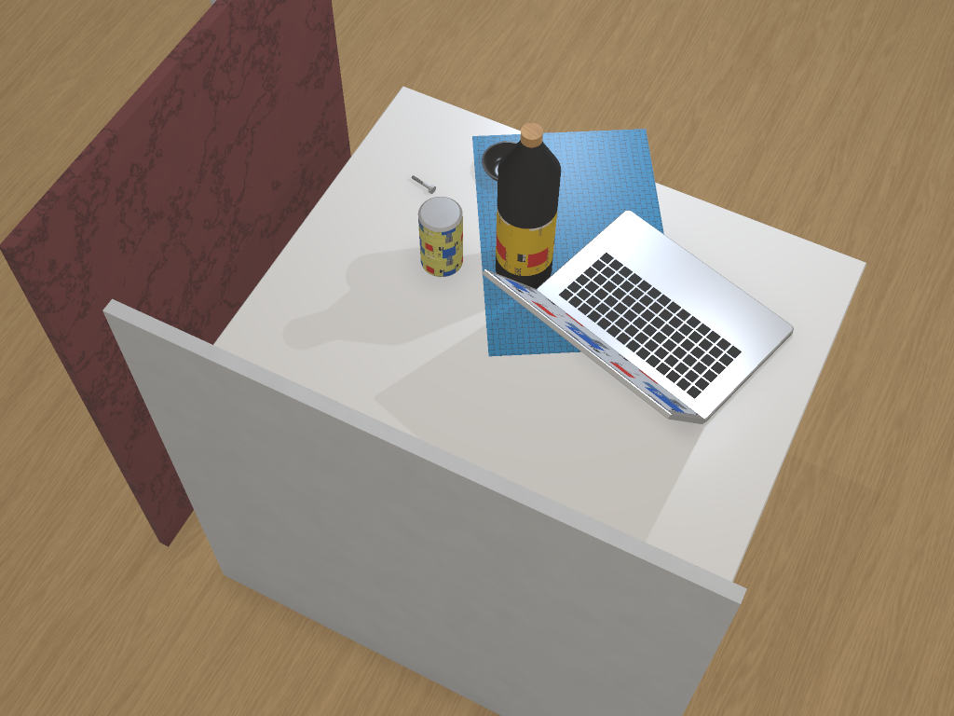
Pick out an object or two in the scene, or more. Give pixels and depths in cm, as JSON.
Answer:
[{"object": "laptop", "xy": [655, 319], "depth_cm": 184.3}, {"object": "bottle", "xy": [527, 209], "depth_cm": 171.5}]

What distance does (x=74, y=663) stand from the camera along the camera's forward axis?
2.194m

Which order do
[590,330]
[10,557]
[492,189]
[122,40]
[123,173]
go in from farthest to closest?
[122,40] > [10,557] > [492,189] > [590,330] > [123,173]

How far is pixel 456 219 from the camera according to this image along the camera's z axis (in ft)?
5.917

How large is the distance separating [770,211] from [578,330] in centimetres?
116.3

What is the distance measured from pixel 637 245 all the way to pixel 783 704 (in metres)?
0.871

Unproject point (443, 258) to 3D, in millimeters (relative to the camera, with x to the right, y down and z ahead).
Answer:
(-50, -150, 1853)

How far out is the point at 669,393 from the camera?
1750 mm

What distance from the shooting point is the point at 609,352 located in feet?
5.694

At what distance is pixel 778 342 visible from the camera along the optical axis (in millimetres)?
1823

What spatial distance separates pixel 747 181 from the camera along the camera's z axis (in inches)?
109.58

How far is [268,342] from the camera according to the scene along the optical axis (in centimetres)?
183.4

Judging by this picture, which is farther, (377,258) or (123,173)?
(377,258)

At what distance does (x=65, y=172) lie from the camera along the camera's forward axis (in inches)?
62.61

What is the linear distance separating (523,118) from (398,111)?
33.45 inches

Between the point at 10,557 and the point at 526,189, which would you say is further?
the point at 10,557

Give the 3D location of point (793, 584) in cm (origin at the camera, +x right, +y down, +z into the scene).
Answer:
(58.7, 41.9, 227.7)

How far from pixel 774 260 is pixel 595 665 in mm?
685
